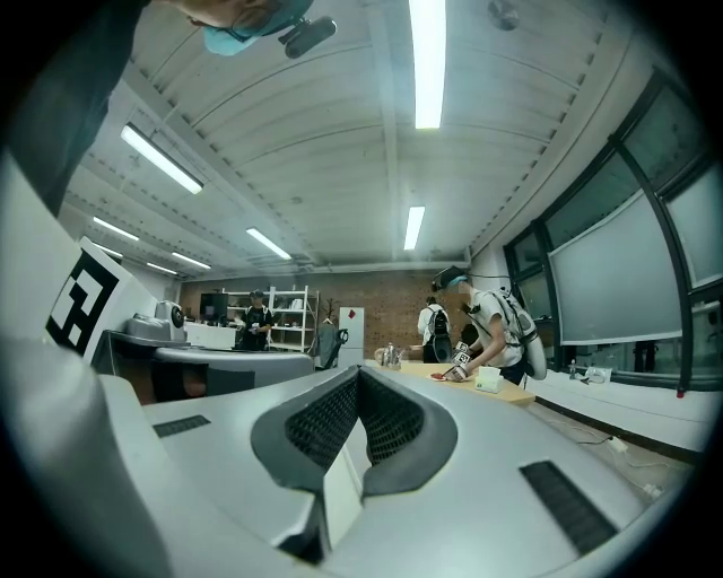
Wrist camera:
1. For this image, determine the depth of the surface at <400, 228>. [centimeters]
304.3 centimeters
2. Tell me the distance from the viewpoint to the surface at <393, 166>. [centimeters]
154.8 centimeters
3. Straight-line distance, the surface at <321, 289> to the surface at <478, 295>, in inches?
152.8 inches
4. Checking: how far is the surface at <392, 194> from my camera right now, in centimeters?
197.5 centimeters
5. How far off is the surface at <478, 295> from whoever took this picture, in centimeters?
108.7 centimeters
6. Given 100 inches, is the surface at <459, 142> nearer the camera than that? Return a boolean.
true
